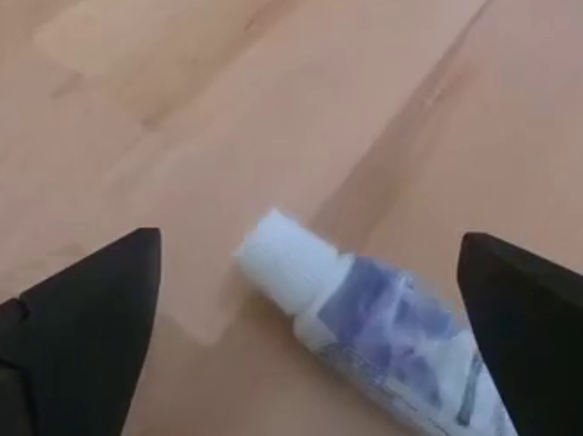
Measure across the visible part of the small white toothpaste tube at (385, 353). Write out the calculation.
True span ≈ 2.6 cm
Opposite edges: (358, 387), (434, 294)
Span in pixels = √((434 − 358)² + (387 − 294)²) = 120 px
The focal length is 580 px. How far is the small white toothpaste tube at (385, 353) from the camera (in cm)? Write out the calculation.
Depth = focal length × true span / span in pixels = 580 × 2.6 / 120 = 12.6 cm
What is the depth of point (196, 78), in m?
0.160
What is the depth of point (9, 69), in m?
0.153
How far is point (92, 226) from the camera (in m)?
0.135
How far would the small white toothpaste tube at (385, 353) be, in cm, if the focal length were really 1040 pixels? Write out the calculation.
Depth = focal length × true span / span in pixels = 1040 × 2.6 / 120 = 22.5 cm
